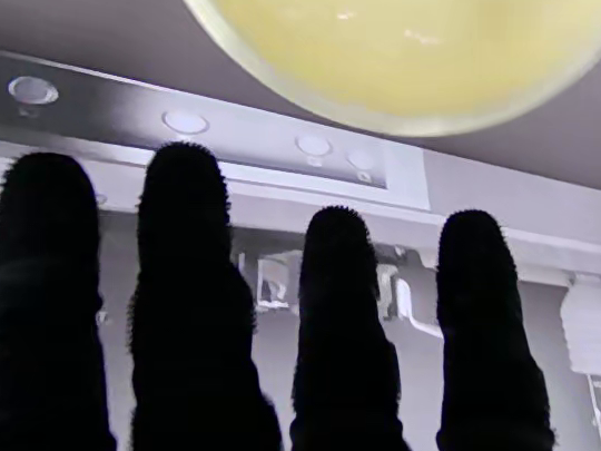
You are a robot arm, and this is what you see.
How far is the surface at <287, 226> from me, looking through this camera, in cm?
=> Around 44.3 centimeters.
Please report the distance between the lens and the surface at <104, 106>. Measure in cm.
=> Depth: 41.1 centimeters.
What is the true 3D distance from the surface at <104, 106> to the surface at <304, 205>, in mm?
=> That's roughly 159 millimeters.
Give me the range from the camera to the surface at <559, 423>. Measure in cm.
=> Roughly 49.7 centimeters from the viewpoint.
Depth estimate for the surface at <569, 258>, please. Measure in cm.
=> I'd say 56.7 centimeters.
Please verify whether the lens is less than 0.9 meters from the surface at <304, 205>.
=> yep
